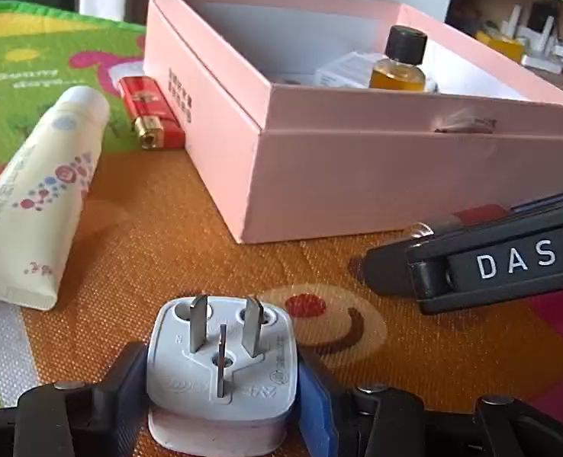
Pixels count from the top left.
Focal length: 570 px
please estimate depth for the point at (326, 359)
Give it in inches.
7.6 in

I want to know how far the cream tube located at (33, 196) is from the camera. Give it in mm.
205 mm

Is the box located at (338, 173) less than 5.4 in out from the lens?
no

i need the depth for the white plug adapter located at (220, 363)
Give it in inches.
5.2 in

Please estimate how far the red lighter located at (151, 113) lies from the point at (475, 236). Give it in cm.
20.4 cm

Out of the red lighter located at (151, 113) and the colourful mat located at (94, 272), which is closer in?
the colourful mat

